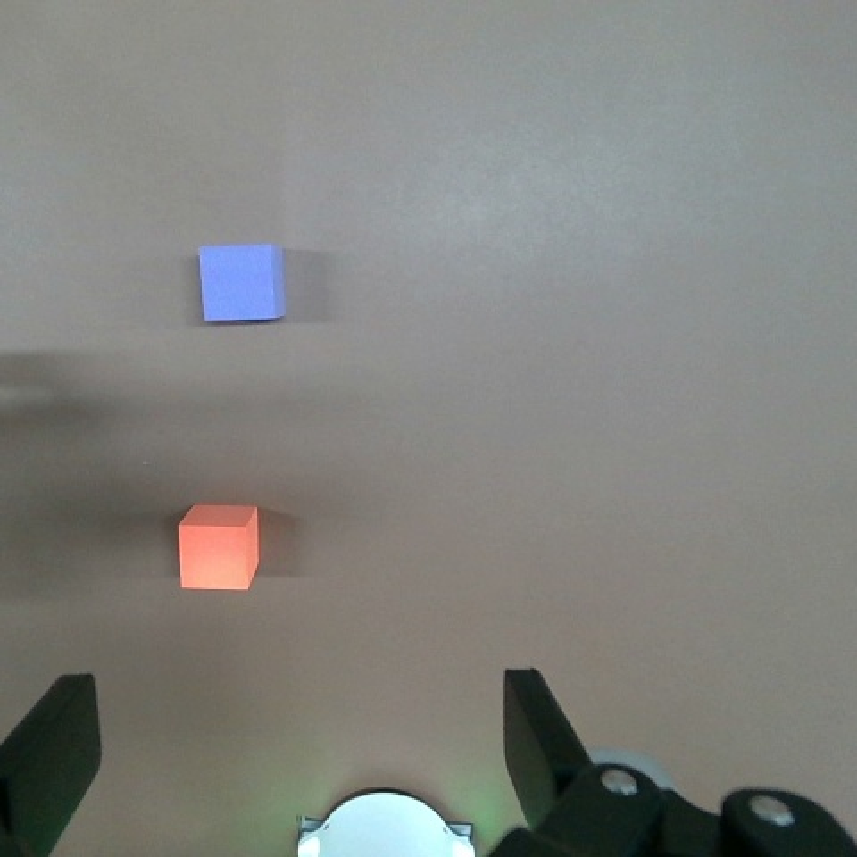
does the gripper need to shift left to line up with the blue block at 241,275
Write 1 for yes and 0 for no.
1
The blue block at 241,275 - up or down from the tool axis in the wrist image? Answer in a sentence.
To face the blue block at 241,275 head-on, the arm should shift in its camera frame up.
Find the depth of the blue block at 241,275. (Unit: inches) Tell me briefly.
The depth of the blue block at 241,275 is 22.0 inches.
